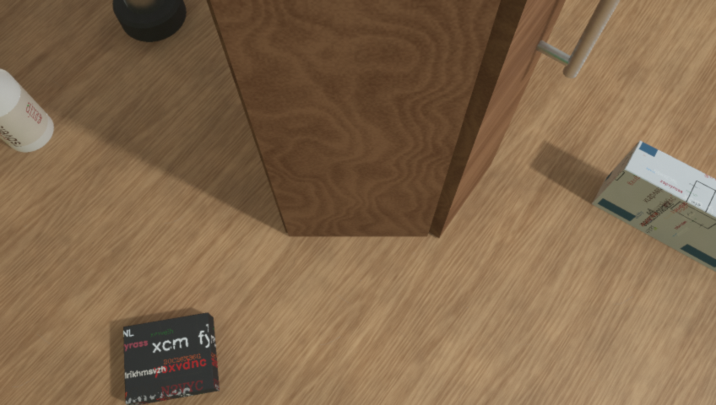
**Estimate the distance between the camera and the box located at (170, 359).**
24 inches

**closest to cam between the spot at (165, 2) and the spot at (615, 349)?**
the spot at (615, 349)

**Is the spot at (333, 200) further away from the camera than the spot at (144, 13)? (Y/N)**
N

**Determine the distance from the box located at (170, 359) to the spot at (615, 349).**
18 inches

**How far off is the spot at (401, 380) from whoever took this picture?**
24 inches

**So how far is the spot at (401, 380) from the spot at (210, 370)?**
7 inches

**What is the distance between the camera and the spot at (210, 370)?**
23 inches

